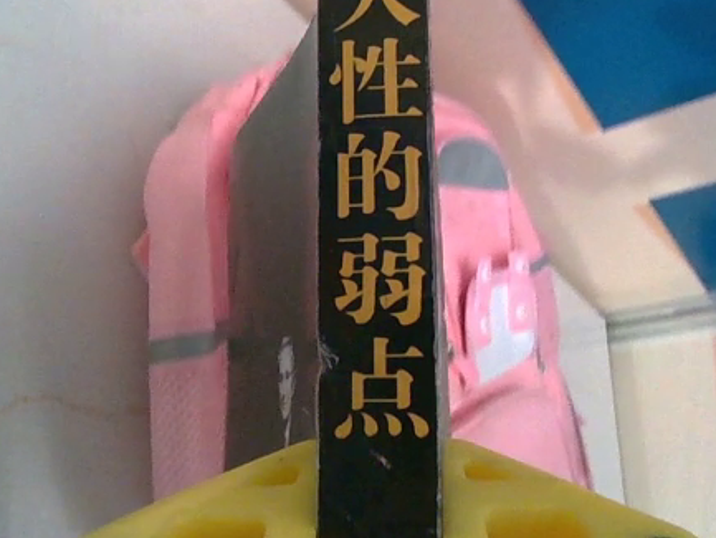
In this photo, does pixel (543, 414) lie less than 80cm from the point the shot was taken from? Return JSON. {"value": true}
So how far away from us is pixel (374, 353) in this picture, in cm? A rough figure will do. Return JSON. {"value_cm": 7}
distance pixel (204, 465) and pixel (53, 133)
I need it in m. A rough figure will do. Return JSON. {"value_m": 0.15}
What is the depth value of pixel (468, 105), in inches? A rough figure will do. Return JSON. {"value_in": 20}
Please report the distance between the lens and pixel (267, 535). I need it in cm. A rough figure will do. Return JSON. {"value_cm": 7}
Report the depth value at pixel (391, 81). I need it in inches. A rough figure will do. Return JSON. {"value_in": 3}
